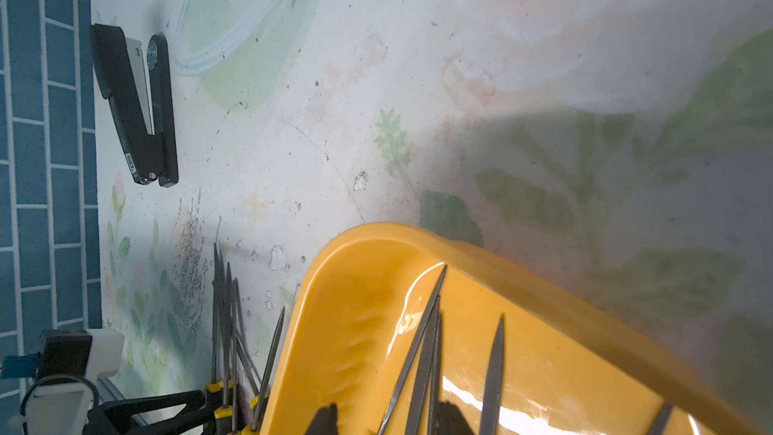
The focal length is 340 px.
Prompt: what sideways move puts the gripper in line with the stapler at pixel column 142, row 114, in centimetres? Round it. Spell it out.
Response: left twenty-four centimetres

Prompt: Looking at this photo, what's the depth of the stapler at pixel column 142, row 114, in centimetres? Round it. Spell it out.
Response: thirty-five centimetres

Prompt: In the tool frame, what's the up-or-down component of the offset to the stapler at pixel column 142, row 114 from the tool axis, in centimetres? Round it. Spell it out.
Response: up three centimetres

